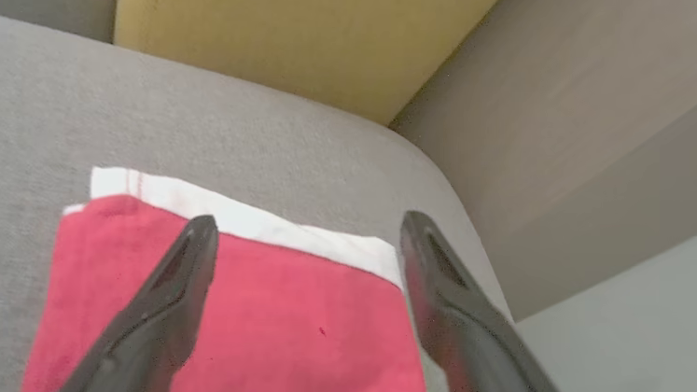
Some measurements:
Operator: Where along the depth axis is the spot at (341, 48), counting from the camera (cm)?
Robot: 41.1
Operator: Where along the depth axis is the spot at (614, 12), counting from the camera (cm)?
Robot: 36.0
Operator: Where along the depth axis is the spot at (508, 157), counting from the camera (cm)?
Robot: 42.5
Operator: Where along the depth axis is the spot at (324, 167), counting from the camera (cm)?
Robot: 31.5
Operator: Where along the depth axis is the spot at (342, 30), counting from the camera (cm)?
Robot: 39.5
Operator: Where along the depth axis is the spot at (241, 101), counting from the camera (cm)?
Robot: 31.7
